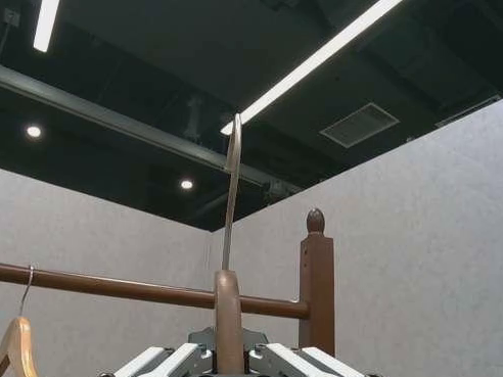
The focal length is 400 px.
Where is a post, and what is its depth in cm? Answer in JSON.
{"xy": [316, 254], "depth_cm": 56.5}
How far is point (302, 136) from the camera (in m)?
4.190
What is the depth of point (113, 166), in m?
5.823
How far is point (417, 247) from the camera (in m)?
1.336
